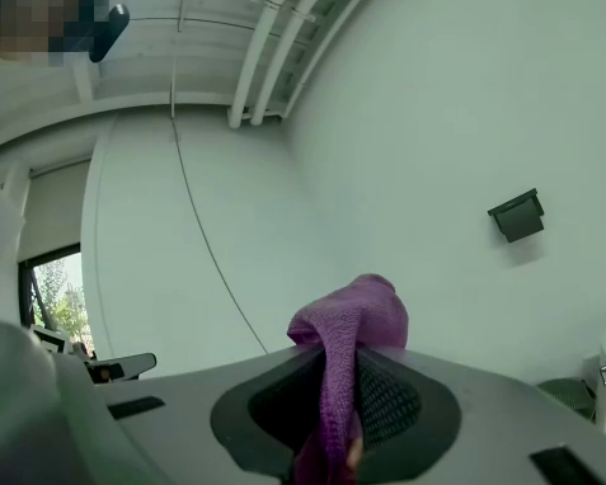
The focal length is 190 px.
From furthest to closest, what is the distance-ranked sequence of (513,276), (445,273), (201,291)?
(201,291) > (445,273) > (513,276)

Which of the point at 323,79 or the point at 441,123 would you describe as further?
the point at 323,79

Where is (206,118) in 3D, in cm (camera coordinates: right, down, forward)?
(-84.2, -102.8, 142.1)

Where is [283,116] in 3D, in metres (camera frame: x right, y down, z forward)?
(-0.200, -1.121, 1.556)

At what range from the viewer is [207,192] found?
1.216 meters

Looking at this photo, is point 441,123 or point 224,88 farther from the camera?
point 224,88

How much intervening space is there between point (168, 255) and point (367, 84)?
1465mm

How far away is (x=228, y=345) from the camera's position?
0.943m

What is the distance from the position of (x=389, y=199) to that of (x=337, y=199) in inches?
16.50

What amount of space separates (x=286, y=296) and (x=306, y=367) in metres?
1.133

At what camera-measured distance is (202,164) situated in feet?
4.174

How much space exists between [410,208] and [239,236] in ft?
3.279

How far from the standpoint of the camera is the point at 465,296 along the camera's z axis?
0.658 meters

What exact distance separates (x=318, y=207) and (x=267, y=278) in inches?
26.42

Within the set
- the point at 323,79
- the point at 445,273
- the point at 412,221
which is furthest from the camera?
the point at 323,79

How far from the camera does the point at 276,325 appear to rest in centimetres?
108.3

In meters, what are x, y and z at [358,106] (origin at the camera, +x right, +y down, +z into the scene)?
(0.301, -0.811, 0.961)

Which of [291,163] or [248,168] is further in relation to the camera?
[291,163]

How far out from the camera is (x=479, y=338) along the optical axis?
60.5 cm

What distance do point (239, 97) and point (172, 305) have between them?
1.435 meters

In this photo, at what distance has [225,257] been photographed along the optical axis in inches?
44.10

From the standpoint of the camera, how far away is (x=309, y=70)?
3.776 ft

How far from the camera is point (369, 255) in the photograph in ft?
3.724
